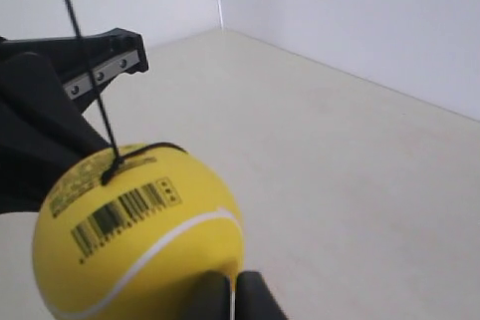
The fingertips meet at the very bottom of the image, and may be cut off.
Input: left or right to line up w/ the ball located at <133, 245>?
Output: Left.
